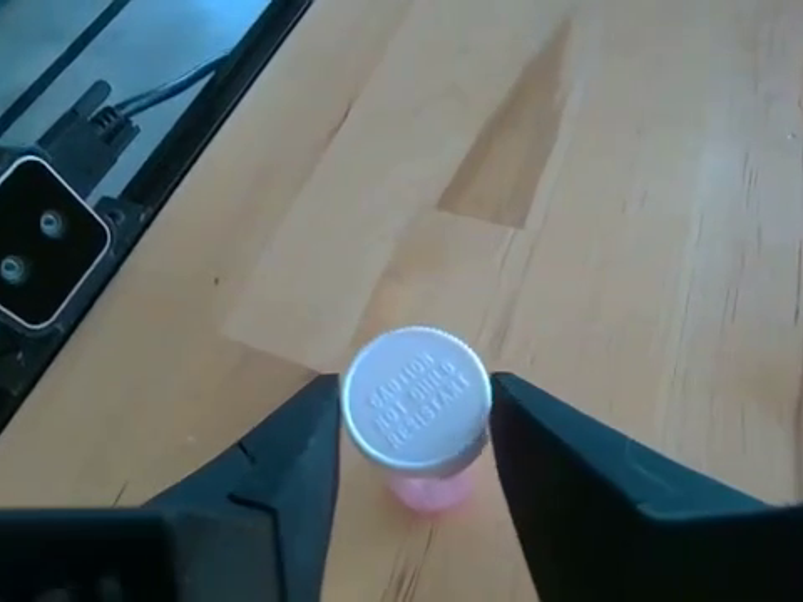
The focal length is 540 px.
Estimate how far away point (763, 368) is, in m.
0.15
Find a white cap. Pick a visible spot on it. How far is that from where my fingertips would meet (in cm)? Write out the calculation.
Where the fingertips would meet: pixel (425, 394), depth: about 10.9 cm
White cap: pixel (415, 397), depth: about 9.4 cm
Ahead = object depth - fingertip depth = 9.4 - 10.9 = -1.5 cm
Right of the fingertips: about -0.3 cm
Down from the fingertips: about -0.2 cm
Distance = sqrt(ahead^2 + right^2 + down^2) = sqrt((-1.5)^2 + (-0.3)^2 + (-0.2)^2) = 1.5 cm
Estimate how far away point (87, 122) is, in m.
0.18
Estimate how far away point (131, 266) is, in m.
0.20
